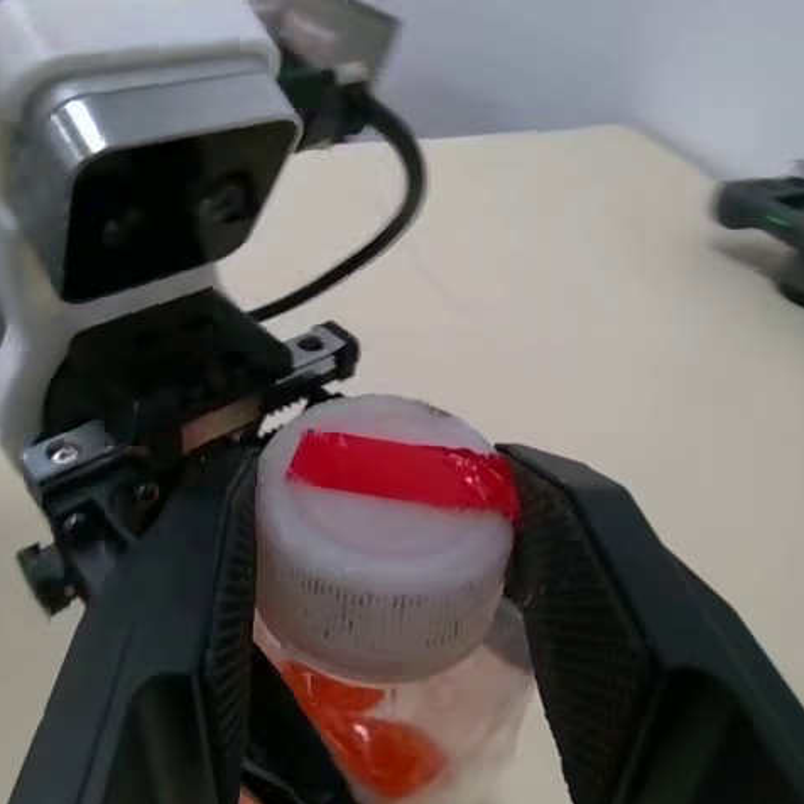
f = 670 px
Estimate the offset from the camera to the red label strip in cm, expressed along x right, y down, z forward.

(1.4, 0.9, 8.8)

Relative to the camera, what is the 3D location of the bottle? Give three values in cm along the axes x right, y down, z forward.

(1.0, 1.2, 8.6)

